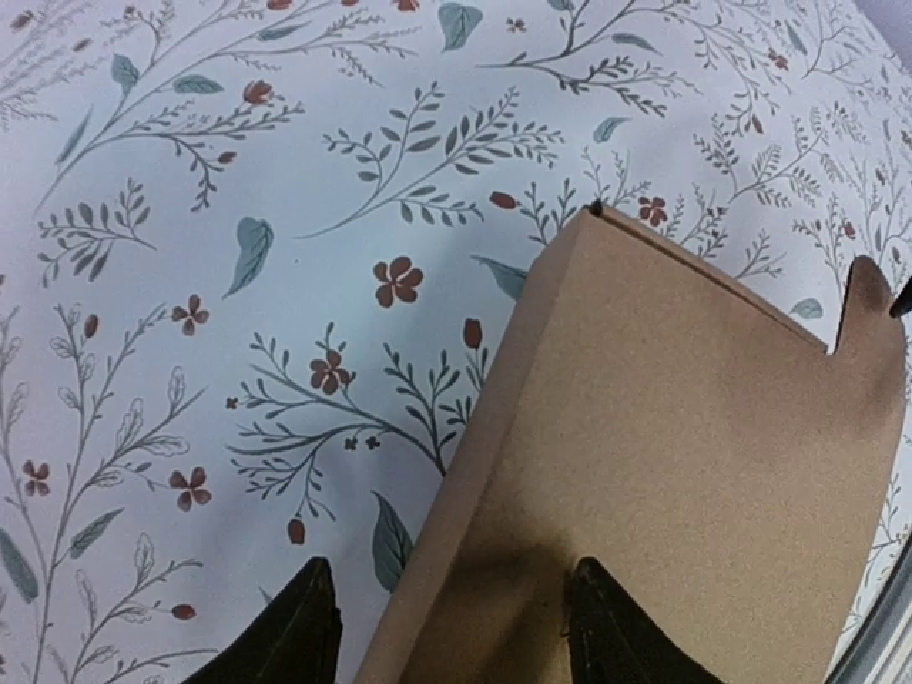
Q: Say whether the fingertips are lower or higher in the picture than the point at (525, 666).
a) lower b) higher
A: b
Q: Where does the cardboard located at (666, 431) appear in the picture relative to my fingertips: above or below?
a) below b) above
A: b
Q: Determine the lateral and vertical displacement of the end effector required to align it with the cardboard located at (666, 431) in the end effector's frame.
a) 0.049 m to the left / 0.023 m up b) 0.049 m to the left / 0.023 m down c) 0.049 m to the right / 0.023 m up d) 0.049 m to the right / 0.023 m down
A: c
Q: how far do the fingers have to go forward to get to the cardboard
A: 0.023 m
